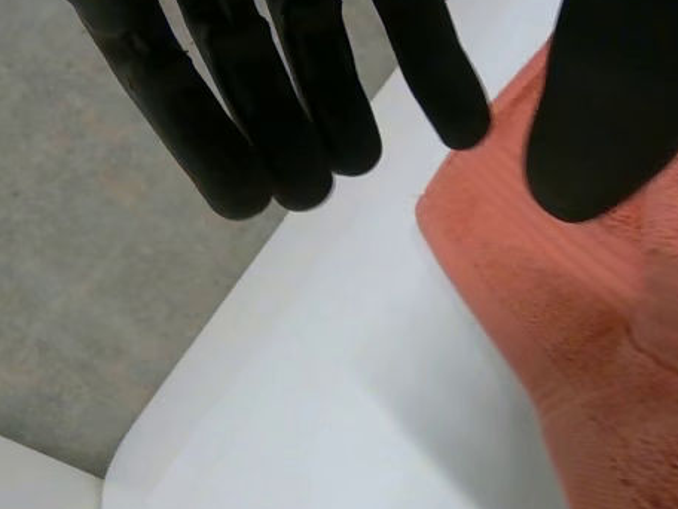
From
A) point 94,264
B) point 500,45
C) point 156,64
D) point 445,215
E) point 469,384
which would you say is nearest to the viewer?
point 156,64

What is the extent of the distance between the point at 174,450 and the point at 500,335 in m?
0.335

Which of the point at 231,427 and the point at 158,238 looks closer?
the point at 231,427

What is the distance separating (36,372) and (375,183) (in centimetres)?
38.2

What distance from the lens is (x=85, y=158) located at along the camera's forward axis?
564 millimetres

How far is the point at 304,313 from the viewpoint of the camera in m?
0.447

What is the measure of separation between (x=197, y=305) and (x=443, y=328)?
39.0 centimetres

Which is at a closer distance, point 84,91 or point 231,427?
point 231,427

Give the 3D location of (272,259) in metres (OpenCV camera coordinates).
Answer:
(-0.064, 0.004, 0.578)

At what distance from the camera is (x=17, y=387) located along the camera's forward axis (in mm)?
589

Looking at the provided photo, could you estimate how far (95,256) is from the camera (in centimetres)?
58.7

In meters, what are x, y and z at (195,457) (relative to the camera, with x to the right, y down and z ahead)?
(-0.106, 0.151, 0.452)

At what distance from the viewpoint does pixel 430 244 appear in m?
0.346

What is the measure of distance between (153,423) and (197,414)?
102 millimetres

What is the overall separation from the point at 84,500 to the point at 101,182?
0.295 meters

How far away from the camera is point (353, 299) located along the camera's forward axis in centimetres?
39.5

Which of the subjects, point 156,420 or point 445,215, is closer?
point 445,215

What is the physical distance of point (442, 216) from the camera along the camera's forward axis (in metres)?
0.350

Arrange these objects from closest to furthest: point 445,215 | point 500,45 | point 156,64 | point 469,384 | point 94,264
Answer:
point 156,64, point 469,384, point 445,215, point 500,45, point 94,264

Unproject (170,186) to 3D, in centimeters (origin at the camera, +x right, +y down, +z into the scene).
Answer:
(-16.9, -6.9, 59.6)

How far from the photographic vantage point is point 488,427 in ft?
0.774

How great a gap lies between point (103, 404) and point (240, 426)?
26.6 cm

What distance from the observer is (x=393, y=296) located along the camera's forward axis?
0.355 metres
